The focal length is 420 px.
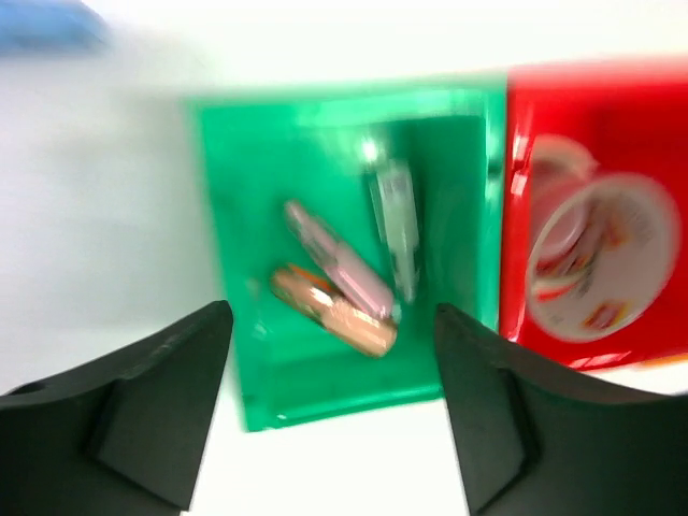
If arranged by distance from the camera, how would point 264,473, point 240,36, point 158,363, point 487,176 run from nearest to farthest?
point 158,363 → point 487,176 → point 240,36 → point 264,473

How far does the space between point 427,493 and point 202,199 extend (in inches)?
10.69

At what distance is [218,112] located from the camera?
0.157 metres

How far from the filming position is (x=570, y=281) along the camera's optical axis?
25.6cm

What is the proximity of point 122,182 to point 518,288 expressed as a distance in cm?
20.8

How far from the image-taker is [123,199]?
0.735 ft

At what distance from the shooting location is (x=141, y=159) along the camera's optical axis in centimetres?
22.0

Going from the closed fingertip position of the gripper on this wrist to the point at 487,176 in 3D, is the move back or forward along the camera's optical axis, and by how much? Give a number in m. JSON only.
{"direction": "forward", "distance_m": 0.027}

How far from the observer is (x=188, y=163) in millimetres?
224

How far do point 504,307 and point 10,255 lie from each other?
258 mm

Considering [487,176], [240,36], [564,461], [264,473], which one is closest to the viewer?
[564,461]

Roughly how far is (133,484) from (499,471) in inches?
2.90

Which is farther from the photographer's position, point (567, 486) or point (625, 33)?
point (625, 33)

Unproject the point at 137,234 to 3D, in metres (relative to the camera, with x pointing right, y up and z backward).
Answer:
(-0.116, 0.016, -0.231)

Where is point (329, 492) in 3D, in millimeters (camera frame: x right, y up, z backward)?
(-13, -169, -307)

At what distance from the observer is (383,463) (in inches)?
12.03

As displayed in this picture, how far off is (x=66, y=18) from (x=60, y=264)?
4.84 inches

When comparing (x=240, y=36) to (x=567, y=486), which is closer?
(x=567, y=486)

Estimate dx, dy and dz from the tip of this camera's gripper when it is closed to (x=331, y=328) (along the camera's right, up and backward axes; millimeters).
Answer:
(-3, -22, -98)

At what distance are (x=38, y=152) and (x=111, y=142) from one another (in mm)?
36

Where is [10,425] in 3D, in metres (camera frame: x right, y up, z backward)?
(-0.042, -0.020, -0.052)

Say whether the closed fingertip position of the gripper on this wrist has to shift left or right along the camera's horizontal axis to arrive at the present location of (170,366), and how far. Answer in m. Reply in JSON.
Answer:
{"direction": "left", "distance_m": 0.036}

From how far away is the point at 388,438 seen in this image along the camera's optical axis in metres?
0.299

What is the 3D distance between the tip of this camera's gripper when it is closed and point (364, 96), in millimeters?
84

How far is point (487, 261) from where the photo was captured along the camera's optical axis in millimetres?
188

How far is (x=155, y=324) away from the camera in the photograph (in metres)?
0.248

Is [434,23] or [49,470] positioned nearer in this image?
[49,470]
